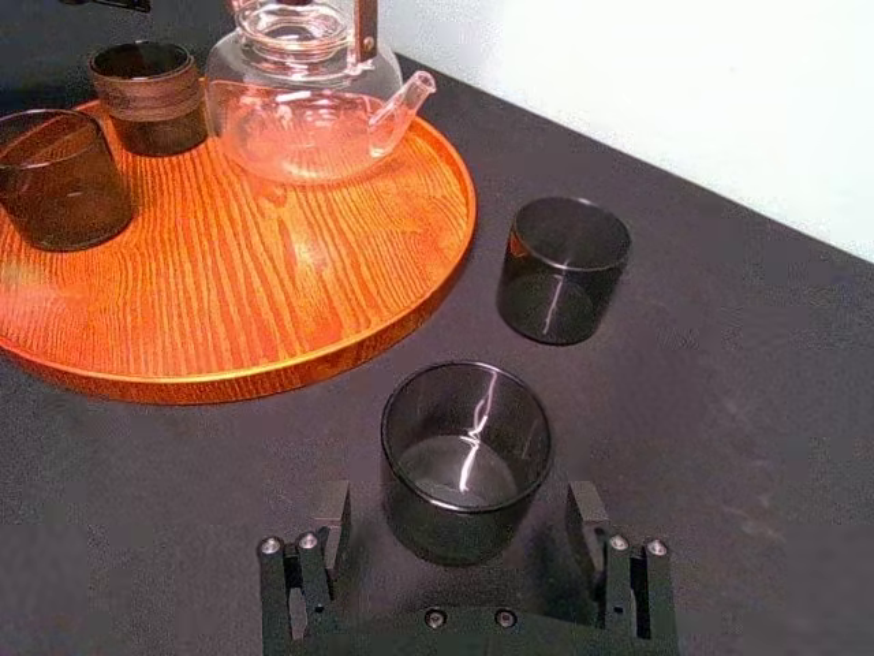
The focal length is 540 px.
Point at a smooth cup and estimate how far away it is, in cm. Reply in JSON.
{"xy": [466, 429], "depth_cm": 25.3}
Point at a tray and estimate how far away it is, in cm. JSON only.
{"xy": [247, 286], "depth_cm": 31.6}
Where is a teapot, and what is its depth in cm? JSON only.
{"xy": [307, 99], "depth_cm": 34.4}
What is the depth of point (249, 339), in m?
0.289
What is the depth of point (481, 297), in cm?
33.0
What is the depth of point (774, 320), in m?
0.335
